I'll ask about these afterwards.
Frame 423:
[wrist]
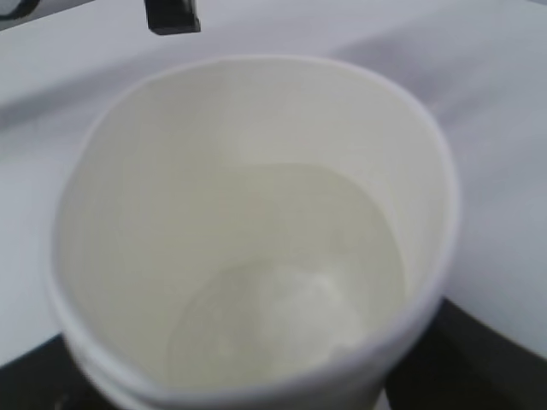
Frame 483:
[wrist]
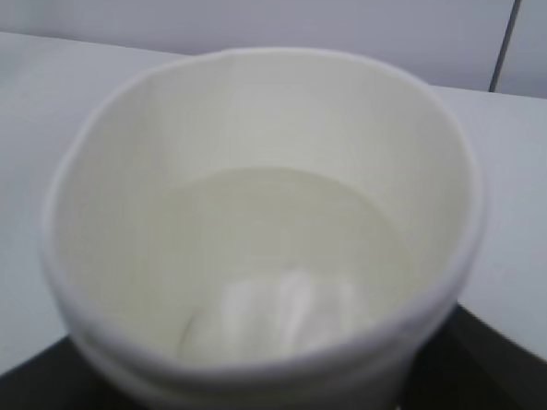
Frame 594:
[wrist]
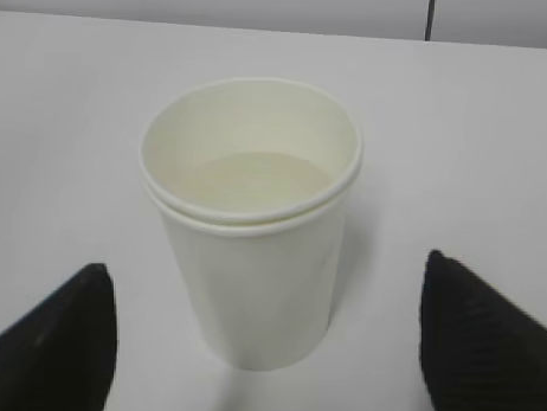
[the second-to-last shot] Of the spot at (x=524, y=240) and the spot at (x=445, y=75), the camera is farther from the spot at (x=445, y=75).
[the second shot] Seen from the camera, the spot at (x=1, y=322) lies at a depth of 0.156 metres.
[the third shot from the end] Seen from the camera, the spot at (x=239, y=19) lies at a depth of 0.482 metres.
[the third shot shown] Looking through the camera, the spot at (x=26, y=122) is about 0.364 metres away.
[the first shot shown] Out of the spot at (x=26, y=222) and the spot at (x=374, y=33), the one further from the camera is the spot at (x=374, y=33).
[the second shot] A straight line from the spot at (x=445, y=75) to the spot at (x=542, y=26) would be 0.060 metres long.
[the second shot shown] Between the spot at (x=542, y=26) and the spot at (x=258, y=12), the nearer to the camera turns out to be the spot at (x=542, y=26).
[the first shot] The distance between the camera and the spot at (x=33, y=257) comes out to 0.244 metres.
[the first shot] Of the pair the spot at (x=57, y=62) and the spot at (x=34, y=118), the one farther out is the spot at (x=57, y=62).
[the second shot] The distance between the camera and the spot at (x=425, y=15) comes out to 0.284 metres.
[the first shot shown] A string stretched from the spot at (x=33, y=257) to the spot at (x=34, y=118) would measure 0.187 metres.
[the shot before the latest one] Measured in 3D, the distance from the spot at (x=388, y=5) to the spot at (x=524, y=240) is 0.179 metres.
